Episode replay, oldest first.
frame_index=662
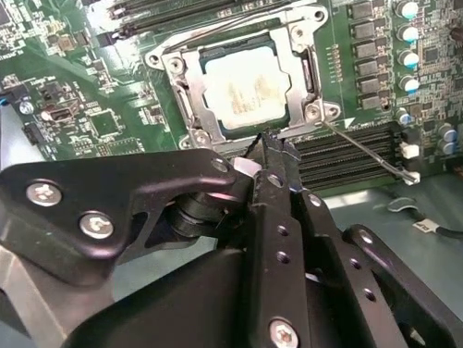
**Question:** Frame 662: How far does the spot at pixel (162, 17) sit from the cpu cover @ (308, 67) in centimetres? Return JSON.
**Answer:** {"result_cm": 8.3}

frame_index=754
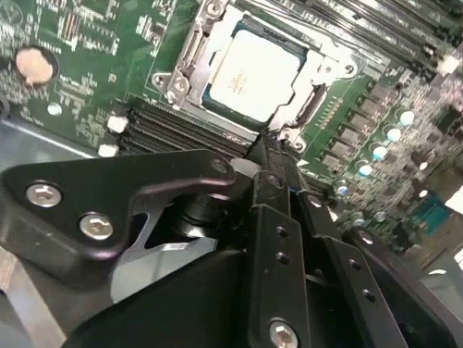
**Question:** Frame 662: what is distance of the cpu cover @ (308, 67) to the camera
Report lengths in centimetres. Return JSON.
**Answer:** {"result_cm": 20.3}

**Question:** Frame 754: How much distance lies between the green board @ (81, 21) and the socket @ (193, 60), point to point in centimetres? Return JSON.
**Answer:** {"result_cm": 6.4}

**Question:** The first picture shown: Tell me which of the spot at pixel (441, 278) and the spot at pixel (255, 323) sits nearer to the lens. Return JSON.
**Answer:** {"result": "spot at pixel (255, 323)"}

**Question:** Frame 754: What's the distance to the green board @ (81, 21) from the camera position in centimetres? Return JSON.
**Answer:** {"result_cm": 20.1}

